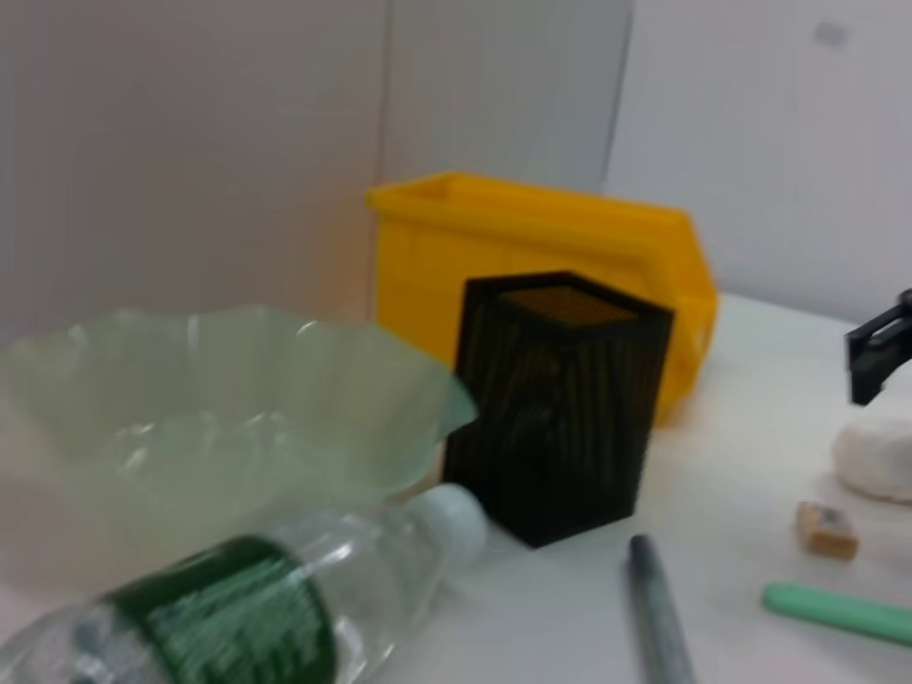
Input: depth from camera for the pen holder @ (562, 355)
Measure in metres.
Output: 0.359
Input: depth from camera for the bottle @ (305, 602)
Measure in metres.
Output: 0.250
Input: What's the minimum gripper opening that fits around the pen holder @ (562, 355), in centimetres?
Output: 8.6
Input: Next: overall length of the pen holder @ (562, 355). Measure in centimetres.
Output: 13.7
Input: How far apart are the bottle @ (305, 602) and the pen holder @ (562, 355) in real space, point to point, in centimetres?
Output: 15.7
